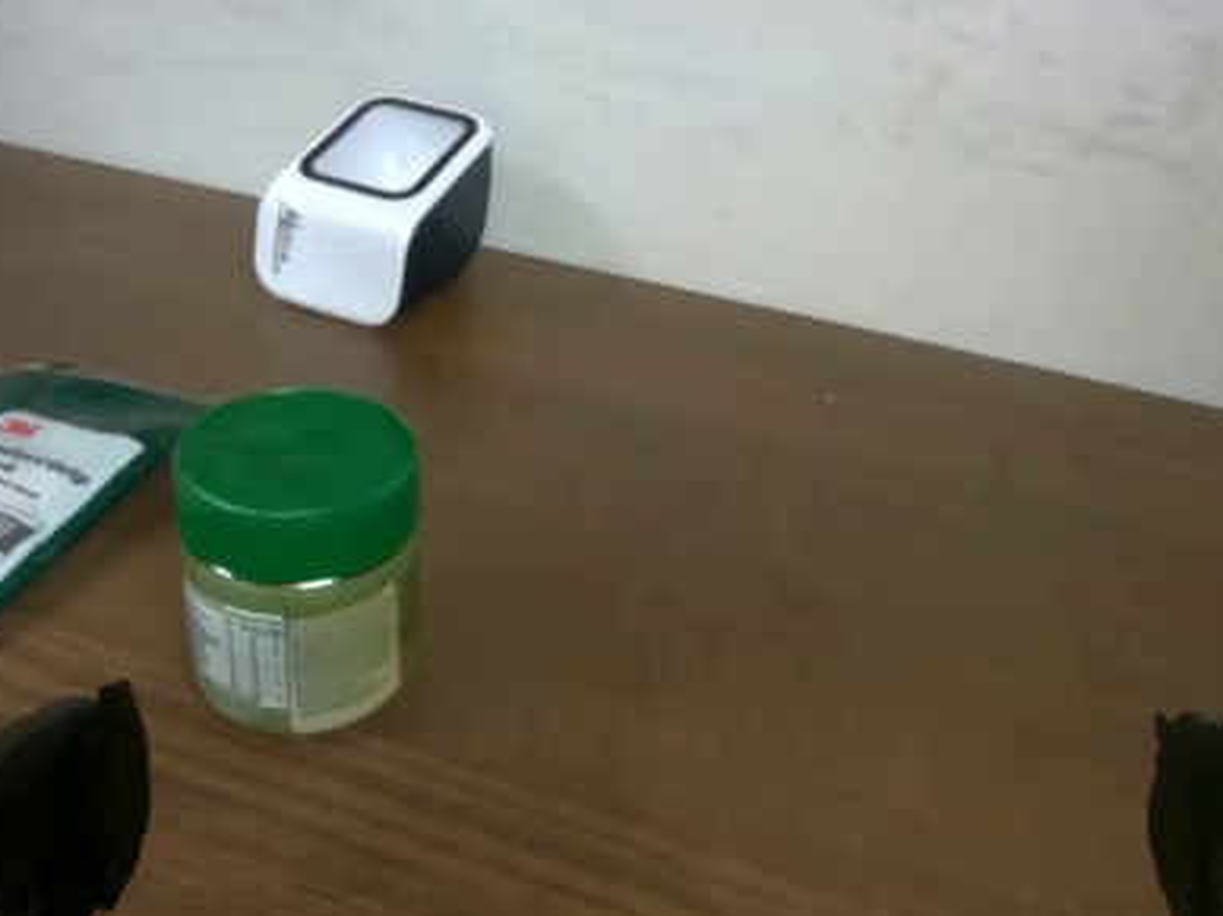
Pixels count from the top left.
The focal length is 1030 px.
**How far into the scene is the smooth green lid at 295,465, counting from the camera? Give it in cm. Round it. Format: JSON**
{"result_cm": 28}

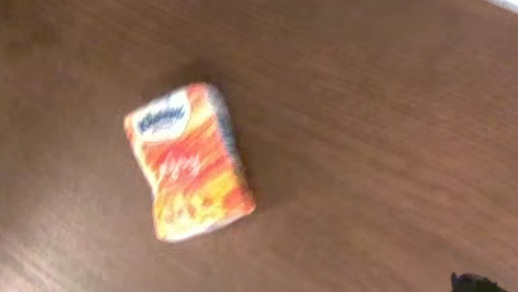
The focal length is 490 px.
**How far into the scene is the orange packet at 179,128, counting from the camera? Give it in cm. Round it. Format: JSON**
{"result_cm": 27}

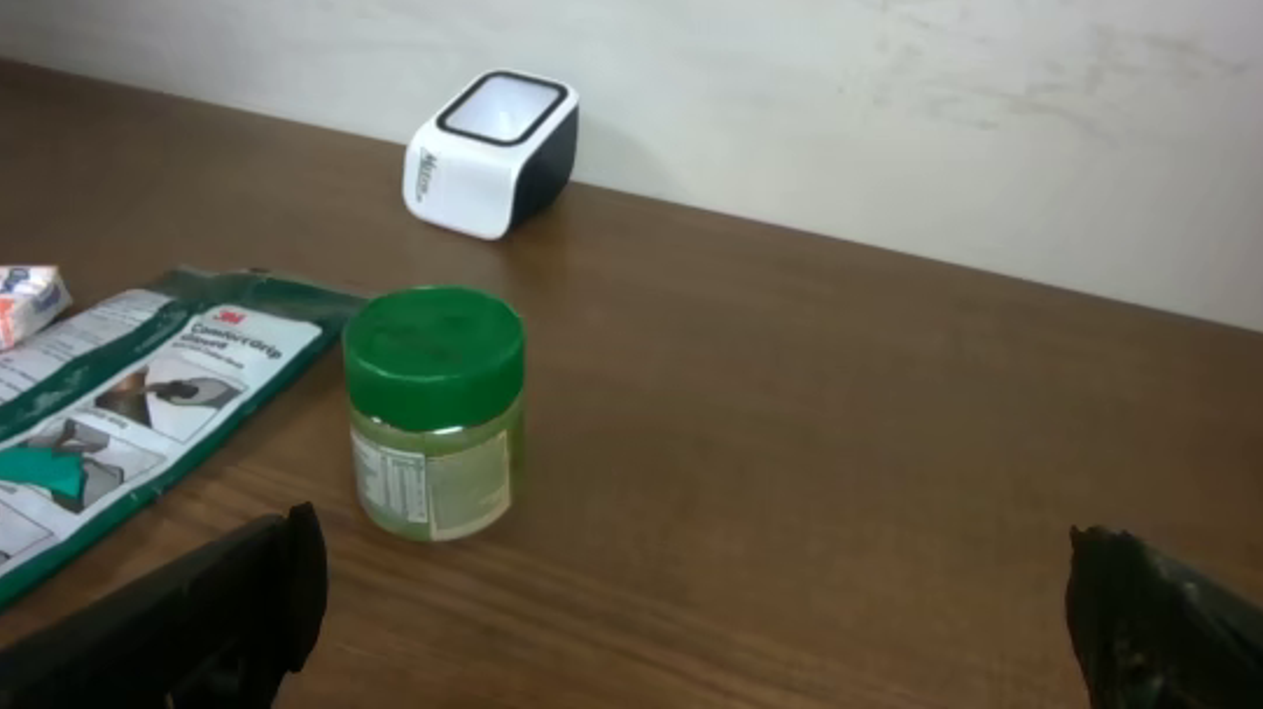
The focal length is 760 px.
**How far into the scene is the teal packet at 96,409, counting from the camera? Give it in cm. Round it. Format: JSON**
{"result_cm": 32}

